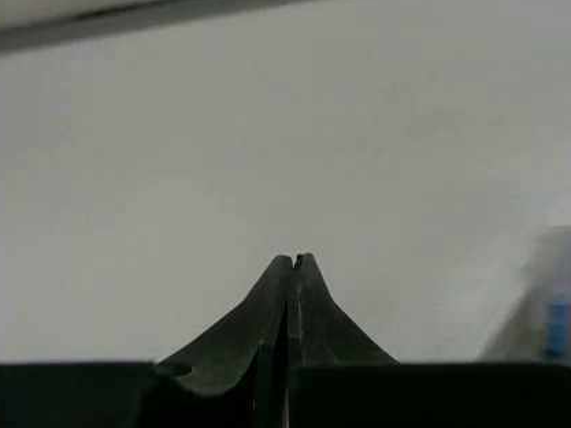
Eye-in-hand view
Question: Need to know how much deeper the spot at pixel (175, 71) is than the spot at pixel (400, 250). (Unit: cm)
Answer: Depth difference is 14.5 centimeters.

Question: Need to know how much deeper the spot at pixel (36, 285) is than the spot at pixel (385, 320). (Unit: cm)
Answer: Depth difference is 10.8 centimeters.

Question: For this image, is the spot at pixel (45, 265) less than 30 centimeters away from the camera?
Answer: no

Question: Depth reading at the spot at pixel (230, 75)? (Unit: cm)
Answer: That's 46.8 centimeters.

Question: Guess how far the spot at pixel (2, 227) is from the lens. (Unit: cm)
Answer: Maybe 48.2 centimeters.

Question: If you measured straight from the spot at pixel (45, 265) to the spot at pixel (175, 71) with a ruler, what would you get? (Unit: cm)
Answer: Looks like 20.1 centimeters.

